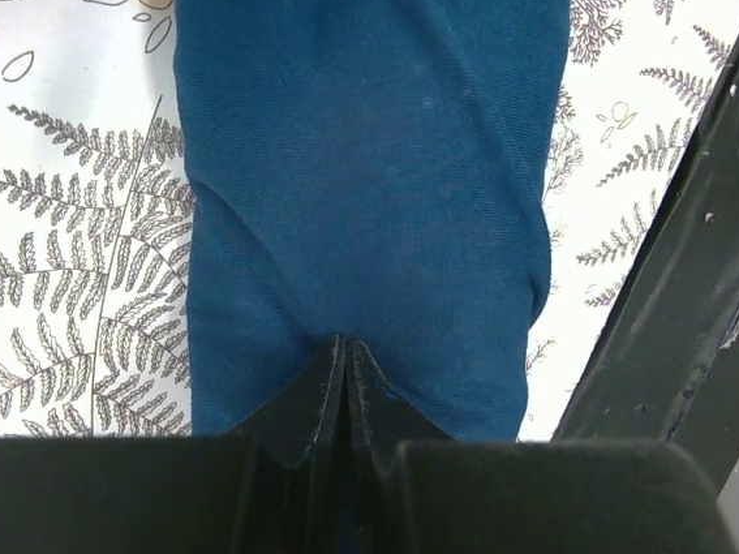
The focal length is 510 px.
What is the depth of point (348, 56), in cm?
11.7
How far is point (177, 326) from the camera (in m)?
0.158
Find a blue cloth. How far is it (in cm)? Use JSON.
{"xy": [366, 111], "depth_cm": 12.0}
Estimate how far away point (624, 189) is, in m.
0.198
